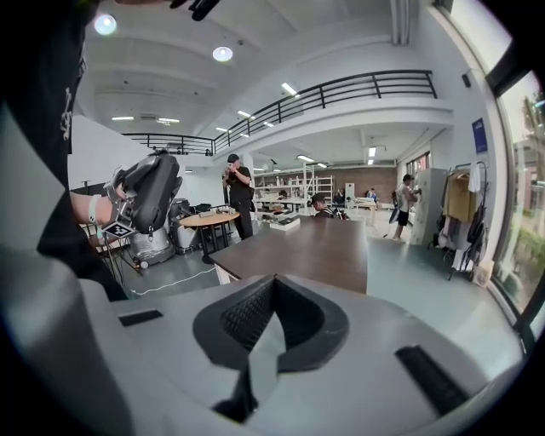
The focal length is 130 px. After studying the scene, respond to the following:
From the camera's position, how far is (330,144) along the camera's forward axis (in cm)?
397.6

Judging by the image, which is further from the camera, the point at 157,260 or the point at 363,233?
the point at 157,260

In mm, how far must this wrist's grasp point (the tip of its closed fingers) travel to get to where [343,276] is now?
549

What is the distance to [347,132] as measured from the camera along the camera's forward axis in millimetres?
2902

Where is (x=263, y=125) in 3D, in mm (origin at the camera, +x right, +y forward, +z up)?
(-331, 3614, 2805)

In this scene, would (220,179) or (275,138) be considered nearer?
(275,138)

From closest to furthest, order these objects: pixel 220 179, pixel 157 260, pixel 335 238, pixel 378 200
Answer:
pixel 335 238
pixel 157 260
pixel 378 200
pixel 220 179

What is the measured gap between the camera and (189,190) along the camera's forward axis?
6059mm

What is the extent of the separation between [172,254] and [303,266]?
2716 mm

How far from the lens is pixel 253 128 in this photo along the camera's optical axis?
4.356 meters

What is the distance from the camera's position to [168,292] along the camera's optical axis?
1.251m

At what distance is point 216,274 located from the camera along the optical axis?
67.37 inches

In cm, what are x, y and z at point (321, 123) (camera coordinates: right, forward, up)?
(107.4, 246.3, 205.8)

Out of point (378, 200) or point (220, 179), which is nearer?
point (378, 200)

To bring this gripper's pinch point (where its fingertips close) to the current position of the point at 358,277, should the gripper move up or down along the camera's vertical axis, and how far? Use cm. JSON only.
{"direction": "down", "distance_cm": 22.6}

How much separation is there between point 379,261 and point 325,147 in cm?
423.0

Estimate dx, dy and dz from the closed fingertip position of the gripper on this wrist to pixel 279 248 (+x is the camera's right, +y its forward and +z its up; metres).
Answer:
(0.044, 0.697, -0.166)

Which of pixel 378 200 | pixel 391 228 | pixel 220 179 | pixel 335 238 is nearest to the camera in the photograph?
pixel 335 238

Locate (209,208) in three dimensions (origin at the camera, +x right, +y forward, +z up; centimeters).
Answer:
(-181.2, 336.9, 15.9)

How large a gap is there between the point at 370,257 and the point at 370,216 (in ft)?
11.762

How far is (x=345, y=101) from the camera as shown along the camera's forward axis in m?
2.127

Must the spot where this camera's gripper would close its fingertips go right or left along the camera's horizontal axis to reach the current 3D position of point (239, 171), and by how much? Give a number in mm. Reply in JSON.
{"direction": "left", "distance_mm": 622}

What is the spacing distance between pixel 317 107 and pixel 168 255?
4.729m

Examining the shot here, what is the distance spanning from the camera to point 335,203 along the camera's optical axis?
23.018ft

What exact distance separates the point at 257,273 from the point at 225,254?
0.293 metres

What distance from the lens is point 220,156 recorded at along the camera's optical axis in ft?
17.344

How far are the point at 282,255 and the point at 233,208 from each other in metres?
1.861
